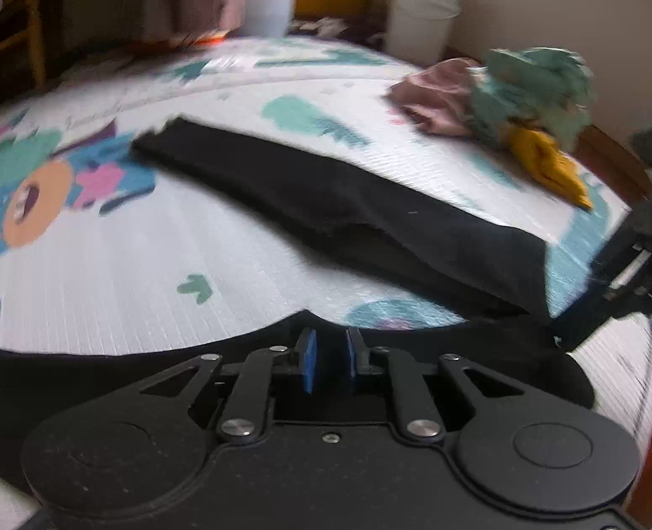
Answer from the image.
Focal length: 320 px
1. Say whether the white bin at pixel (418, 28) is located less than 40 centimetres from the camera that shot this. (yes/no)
no
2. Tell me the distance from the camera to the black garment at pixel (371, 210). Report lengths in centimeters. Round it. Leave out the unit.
27
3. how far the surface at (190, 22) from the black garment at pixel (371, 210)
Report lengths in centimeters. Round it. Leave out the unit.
69
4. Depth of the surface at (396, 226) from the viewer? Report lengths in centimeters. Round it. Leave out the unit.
26
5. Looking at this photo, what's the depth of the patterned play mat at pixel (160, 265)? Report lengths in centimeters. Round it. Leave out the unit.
24
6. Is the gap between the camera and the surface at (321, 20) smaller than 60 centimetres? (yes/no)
no
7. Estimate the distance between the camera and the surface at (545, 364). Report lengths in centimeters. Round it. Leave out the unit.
17
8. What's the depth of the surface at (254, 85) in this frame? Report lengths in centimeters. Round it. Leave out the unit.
54
